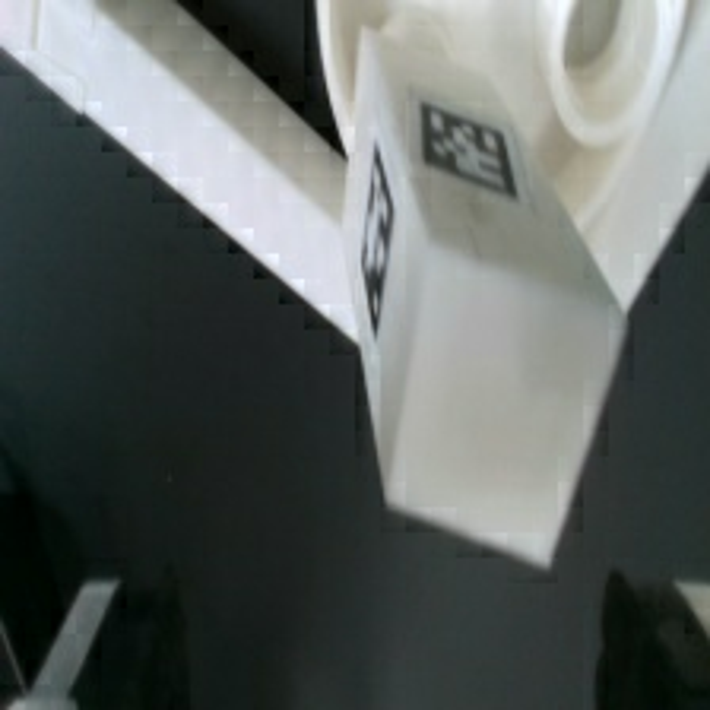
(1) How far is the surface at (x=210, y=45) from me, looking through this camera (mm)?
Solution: About 167 mm.
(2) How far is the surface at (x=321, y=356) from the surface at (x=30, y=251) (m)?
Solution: Straight line: 0.119 m.
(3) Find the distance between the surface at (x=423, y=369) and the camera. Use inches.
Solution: Around 3.5 in.
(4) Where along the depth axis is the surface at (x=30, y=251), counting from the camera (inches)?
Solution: It's roughly 8.0 in from the lens.
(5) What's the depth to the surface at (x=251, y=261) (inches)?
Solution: Somewhere near 7.9 in.
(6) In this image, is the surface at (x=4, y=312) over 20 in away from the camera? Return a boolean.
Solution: False
